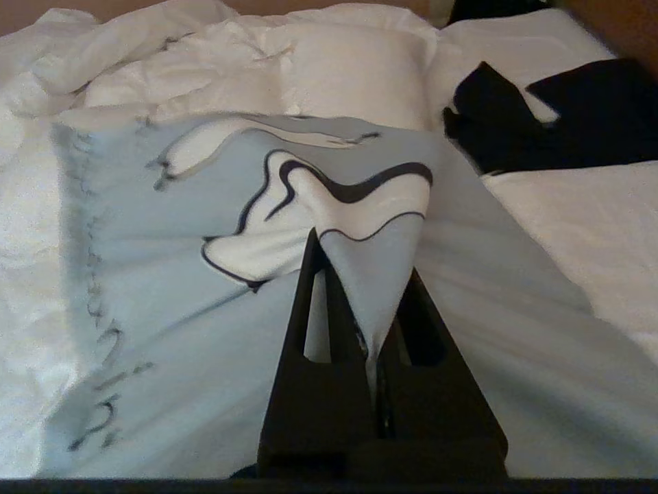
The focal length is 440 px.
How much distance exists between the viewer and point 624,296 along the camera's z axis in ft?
2.092

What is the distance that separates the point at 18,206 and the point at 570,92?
50.33 inches

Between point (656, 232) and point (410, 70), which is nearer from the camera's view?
point (656, 232)

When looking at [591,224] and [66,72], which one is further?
[66,72]

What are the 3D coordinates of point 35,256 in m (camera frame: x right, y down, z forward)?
(-0.642, 0.020, 0.954)

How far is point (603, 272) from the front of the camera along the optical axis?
671 mm

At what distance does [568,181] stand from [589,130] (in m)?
0.228

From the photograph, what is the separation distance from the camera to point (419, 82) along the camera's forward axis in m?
1.107

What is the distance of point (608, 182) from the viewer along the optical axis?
80.9cm

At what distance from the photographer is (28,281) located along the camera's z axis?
2.983 feet

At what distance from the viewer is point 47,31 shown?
126.3 cm

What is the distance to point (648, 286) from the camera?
64.5cm

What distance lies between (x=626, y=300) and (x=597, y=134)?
468 millimetres

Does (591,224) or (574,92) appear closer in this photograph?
(591,224)

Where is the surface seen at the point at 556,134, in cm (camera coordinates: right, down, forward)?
(49.1, -24.3, 97.1)

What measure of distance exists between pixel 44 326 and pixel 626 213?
3.436 ft

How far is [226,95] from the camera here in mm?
1029
